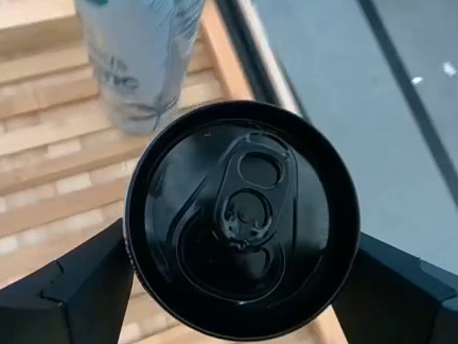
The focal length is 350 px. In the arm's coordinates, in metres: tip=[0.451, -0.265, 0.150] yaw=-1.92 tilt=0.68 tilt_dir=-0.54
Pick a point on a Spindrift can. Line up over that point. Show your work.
Spindrift can: at (140, 13)
Going straight down, the gripper lands at: (230, 230)
Gap right in the image ~ -0.032 m
Gap up in the image ~ 0.078 m
Image right, in the arm's axes = (cos(yaw), sin(yaw)) = (cos(-1.92), sin(-1.92)) = (-0.342, -0.940)
Image up, in the arm's axes = (-sin(yaw), cos(yaw)) = (0.940, -0.342)
Move = gap right * image right + gap up * image up = -0.032 * (-0.342, -0.940) + 0.078 * (0.940, -0.342) = (0.084, 0.003) m
New position = tip + move = (0.451, -0.265) + (0.084, 0.003) = (0.535, -0.262) m
Distance to move = sqrt(0.084**2 + 0.003**2) = 0.084 m
Lined up before moving (within 0.02 m)? 0.084 >= 0.02, so no
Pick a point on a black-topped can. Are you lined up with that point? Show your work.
Black-topped can: at (241, 205)
Going straight down, the gripper lands at: (230, 230)
Gap right in the image ~ -0.004 m
Gap up in the image ~ 0.003 m
Image right, in the arm's axes = (cos(yaw), sin(yaw)) = (cos(-1.92), sin(-1.92)) = (-0.342, -0.940)
Image up, in the arm's axes = (-sin(yaw), cos(yaw)) = (0.940, -0.342)
Move = gap right * image right + gap up * image up = -0.004 * (-0.342, -0.940) + 0.003 * (0.940, -0.342) = (0.004, 0.003) m
New position = tip + move = (0.451, -0.265) + (0.004, 0.003) = (0.455, -0.262) m
Distance to move = sqrt(0.004**2 + 0.003**2) = 0.005 m
Lined up (within 0.02 m)? 0.005 < 0.02, so yes
